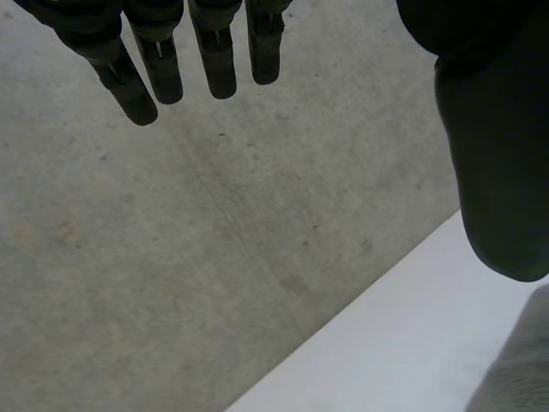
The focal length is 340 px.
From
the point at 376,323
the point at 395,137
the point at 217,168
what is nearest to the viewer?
the point at 376,323

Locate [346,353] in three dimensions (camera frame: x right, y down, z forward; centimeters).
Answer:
(10.7, 21.8, 50.7)

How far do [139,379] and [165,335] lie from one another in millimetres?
79

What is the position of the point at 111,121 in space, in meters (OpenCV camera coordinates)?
(-0.297, -0.159, 0.609)

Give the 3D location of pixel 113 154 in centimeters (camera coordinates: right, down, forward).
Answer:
(-29.0, -9.7, 60.0)

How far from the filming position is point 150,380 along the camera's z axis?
0.558 m

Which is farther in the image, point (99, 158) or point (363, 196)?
point (363, 196)

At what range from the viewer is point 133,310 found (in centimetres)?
56.8

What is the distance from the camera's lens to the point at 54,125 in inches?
22.85

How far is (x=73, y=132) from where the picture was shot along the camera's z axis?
587mm

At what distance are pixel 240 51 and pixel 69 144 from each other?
38.0 centimetres

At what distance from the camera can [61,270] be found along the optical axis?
548 mm

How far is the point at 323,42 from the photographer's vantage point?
0.768 m

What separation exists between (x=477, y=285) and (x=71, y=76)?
74.6 cm

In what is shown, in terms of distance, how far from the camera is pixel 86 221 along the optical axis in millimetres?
570

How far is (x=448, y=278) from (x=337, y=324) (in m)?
0.212

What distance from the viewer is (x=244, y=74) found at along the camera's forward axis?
0.699m

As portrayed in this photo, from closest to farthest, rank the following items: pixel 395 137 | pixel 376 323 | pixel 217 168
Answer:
pixel 376 323
pixel 217 168
pixel 395 137

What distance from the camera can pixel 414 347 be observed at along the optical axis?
0.419 metres

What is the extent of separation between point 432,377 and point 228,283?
0.370m

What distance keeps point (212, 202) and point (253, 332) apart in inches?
9.92

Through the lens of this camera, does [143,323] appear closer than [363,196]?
Yes

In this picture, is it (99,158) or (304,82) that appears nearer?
(99,158)
